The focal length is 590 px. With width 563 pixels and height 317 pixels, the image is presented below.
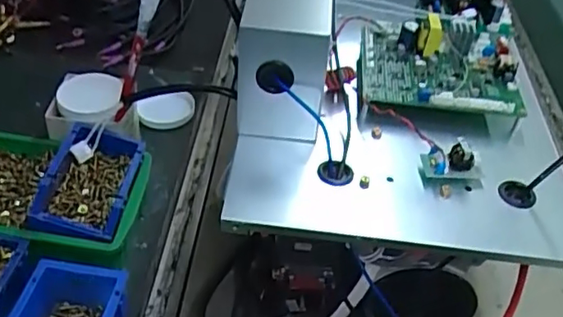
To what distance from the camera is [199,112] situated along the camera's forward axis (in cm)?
110.0

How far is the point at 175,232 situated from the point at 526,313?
0.508 metres

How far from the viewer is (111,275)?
0.690m

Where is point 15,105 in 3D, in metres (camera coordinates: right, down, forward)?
(-0.462, -0.092, 1.023)

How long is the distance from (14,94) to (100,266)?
1.579 ft

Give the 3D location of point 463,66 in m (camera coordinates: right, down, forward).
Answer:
(0.185, -0.093, 0.599)

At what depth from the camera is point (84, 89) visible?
0.878 meters

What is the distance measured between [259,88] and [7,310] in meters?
0.401

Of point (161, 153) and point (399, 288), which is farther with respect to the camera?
point (161, 153)

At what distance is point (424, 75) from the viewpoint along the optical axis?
23.12 inches

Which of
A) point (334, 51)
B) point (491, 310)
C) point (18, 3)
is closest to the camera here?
point (334, 51)

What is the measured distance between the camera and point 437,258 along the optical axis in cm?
56.8

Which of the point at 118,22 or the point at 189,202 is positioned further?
the point at 118,22

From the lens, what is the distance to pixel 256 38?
471mm

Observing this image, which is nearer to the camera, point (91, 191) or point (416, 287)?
point (416, 287)

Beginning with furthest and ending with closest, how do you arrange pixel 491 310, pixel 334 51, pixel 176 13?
pixel 176 13, pixel 491 310, pixel 334 51

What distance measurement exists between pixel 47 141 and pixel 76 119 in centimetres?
7.0

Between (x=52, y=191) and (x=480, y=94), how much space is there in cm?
53.2

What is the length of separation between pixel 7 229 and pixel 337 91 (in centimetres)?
44.1

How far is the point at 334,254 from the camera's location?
688mm

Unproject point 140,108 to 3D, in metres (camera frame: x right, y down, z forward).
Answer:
(-0.233, -0.082, 0.977)

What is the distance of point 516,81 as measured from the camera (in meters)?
0.582

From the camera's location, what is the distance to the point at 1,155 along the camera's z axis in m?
0.838
